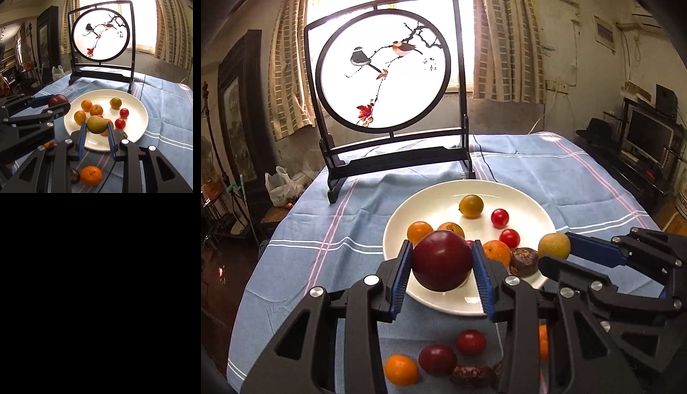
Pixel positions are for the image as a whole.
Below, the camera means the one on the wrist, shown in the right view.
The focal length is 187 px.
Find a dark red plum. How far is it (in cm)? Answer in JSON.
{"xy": [442, 261], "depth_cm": 10.1}
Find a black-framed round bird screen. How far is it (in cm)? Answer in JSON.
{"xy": [383, 79], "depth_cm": 32.4}
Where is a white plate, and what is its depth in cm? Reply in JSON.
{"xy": [444, 194], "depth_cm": 35.2}
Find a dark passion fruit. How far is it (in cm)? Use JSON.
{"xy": [523, 261], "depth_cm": 20.7}
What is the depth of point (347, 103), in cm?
33.2
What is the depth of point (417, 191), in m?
0.41
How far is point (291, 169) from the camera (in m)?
1.08
